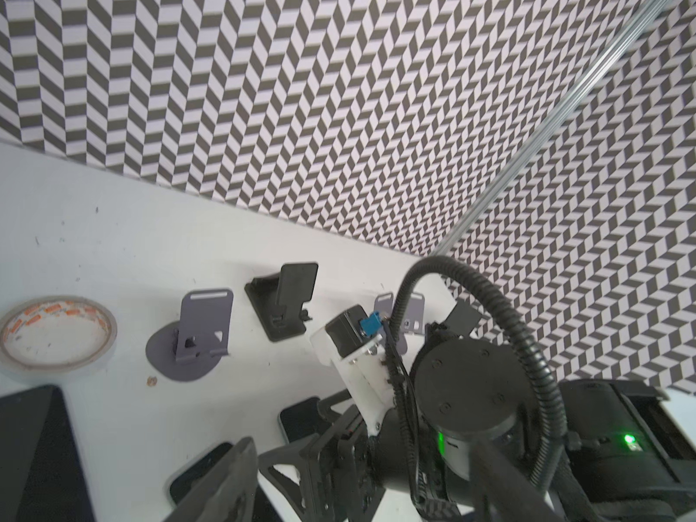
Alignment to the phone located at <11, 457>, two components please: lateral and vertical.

0.289 m left / 0.142 m down

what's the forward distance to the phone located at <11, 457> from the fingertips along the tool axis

0.101 m

